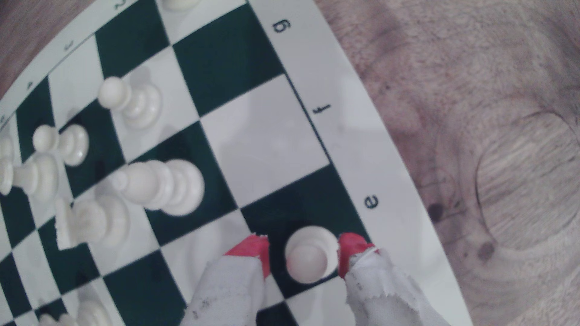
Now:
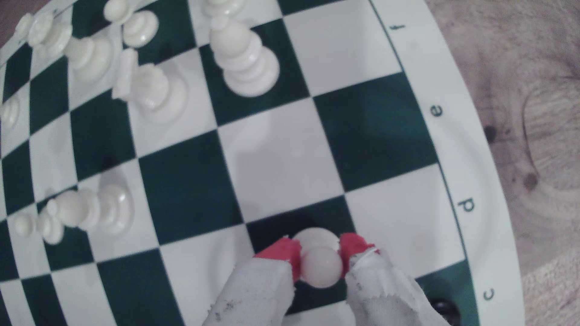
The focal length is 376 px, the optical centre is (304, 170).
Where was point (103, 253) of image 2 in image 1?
out of view
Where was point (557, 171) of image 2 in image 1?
[519, 231]
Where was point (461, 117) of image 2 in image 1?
[400, 202]
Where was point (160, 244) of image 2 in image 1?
out of view
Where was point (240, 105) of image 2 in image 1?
[174, 222]
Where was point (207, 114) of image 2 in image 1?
[148, 232]
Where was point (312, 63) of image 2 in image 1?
[233, 170]
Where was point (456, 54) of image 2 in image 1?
[392, 126]
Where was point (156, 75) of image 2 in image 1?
[92, 209]
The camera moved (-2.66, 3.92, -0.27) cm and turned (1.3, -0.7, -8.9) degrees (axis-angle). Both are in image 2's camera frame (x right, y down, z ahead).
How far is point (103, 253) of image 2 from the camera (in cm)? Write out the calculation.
Same point in image 1: out of view, so can't triangulate
Estimated depth ≈ 13.5 cm
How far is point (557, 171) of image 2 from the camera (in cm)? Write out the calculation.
Same point in image 1: (519, 231)
Lens distortion: too large to triangulate
Estimated depth ≈ 12.3 cm
